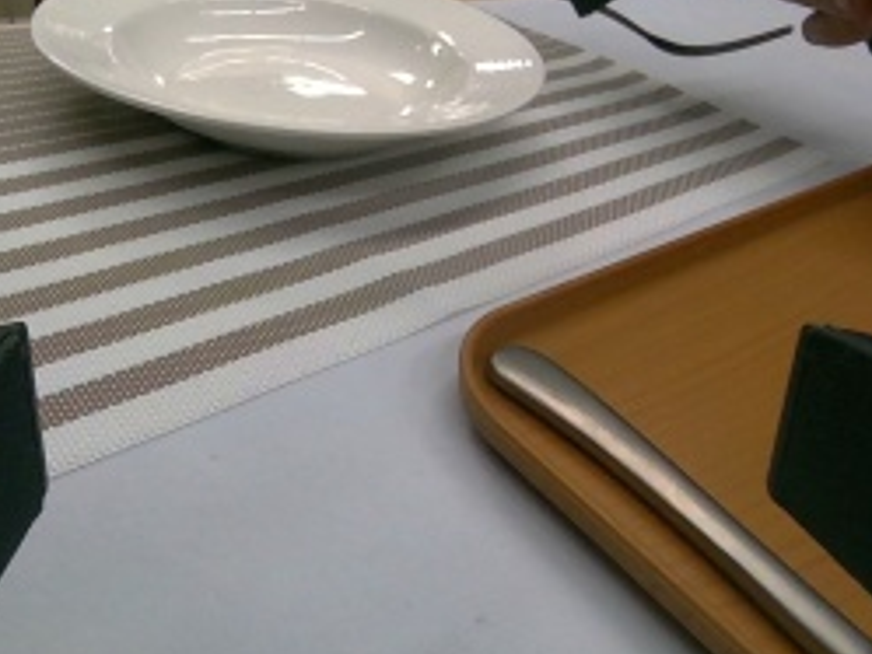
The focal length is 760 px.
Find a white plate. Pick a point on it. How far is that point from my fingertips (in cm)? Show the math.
Where the fingertips would meet: pixel (393, 353), depth ≈ 11.2 cm
White plate: pixel (306, 61), depth ≈ 37.1 cm
Forward = object depth - fingertip depth = 37.1 - 11.2 = 25.9 cm
Right of the fingertips ≈ -1.9 cm
Down from the fingertips ≈ -13.8 cm
Total distance = sqrt(forward^2 + right^2 + down^2) = sqrt(25.9^2 + (-1.9)^2 + (-13.8)^2) = 29.4 cm
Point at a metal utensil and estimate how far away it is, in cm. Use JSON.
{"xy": [530, 375], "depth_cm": 20.1}
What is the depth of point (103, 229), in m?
0.252
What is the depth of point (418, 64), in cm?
36.3
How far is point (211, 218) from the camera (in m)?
0.264
